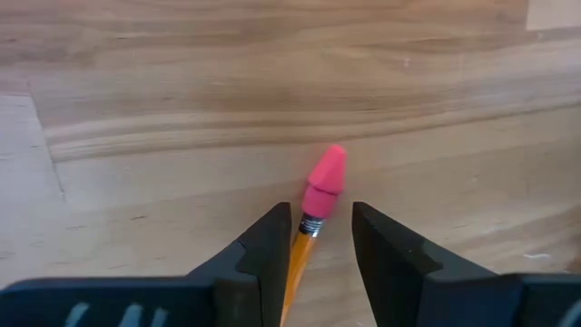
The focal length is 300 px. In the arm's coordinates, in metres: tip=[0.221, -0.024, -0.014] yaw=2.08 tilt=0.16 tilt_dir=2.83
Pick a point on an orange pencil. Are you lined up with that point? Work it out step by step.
Orange pencil: at (328, 175)
Going straight down, the gripper lands at: (325, 214)
Gap right in the picture ≈ 0.001 m
Gap up in the picture ≈ 0.014 m
Picture right, in the arm's axes = (cos(yaw), sin(yaw)) = (cos(2.08), sin(2.08)) = (-0.487, 0.873)
Picture up, in the arm's axes = (-sin(yaw), cos(yaw)) = (-0.873, -0.487)
Move = gap right × picture right + gap up × picture up = 0.001 × (-0.487, 0.873) + 0.014 × (-0.873, -0.487) = (-0.013, -0.006) m
Target = tip + move = (0.221, -0.024) + (-0.013, -0.006) = (0.208, -0.030) m
Length of the move = √((-0.013)² + (-0.006)²) = 0.014 m
Lined up (within 0.02 m)? 0.014 < 0.02, so yes
